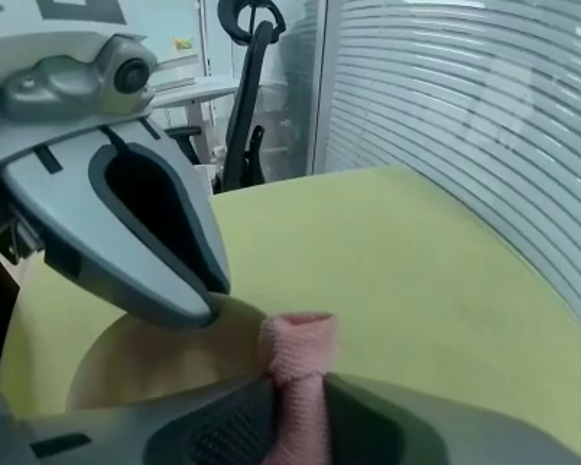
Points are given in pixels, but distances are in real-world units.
Between point (321, 435) and point (481, 383), the distance is 134 mm.
distance from point (152, 298) to point (481, 165) is roughly 407 mm
Taking depth into account, point (398, 377) and point (216, 198) are 273 mm apart.
Point (481, 165) lies at roughly 261 mm from the camera.
The camera's distance to point (285, 174) comes out to 918 mm.
From the camera's viewpoint, the farther of point (152, 298) and point (398, 377) is point (398, 377).
Checking point (481, 383) against point (321, 435), the one with less depth is point (321, 435).
Point (216, 198) sits 278 mm from the camera.
